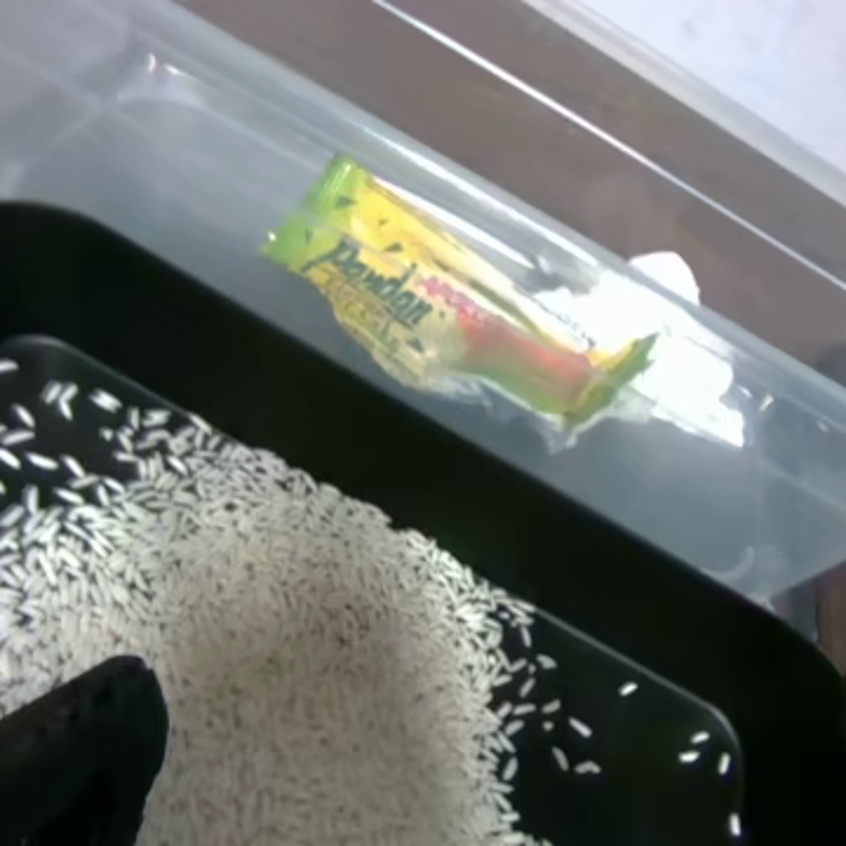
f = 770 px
Q1. I need to line up with the black tray at pixel (10, 271). How far sideways? Tell me briefly.
A1. Something like 4.8 inches left.

Q2. how much do we translate the arm in the plane perpendicular to the gripper's axis to target the snack wrapper at pixel (433, 309)
Tell me briefly.
A2. Shift it 0.7 inches left and 0.3 inches up.

Q3. Tell me whether the black tray at pixel (10, 271) is above or below the gripper axis in the wrist view, and how far. Tell me briefly.
A3. Move 0.9 inches up.

Q4. Along the gripper's pointing direction, how far is the fingertip plane from the black tray at pixel (10, 271)? Tell me briefly.
A4. Close to 4.6 inches.

